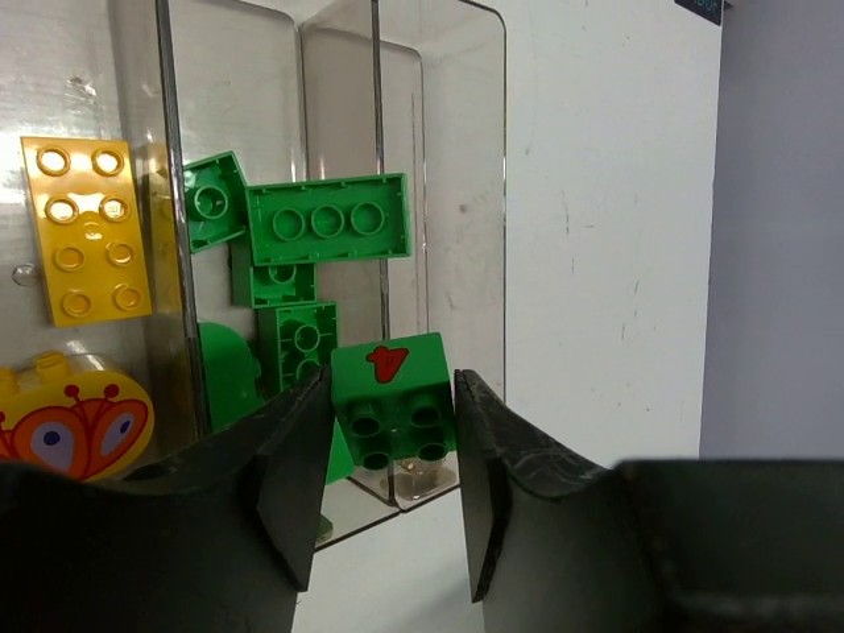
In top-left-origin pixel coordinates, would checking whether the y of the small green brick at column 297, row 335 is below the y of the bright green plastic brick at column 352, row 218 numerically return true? no
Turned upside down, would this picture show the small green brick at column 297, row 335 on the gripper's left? no
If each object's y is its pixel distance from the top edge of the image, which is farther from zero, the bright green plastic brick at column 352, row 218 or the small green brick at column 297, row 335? the small green brick
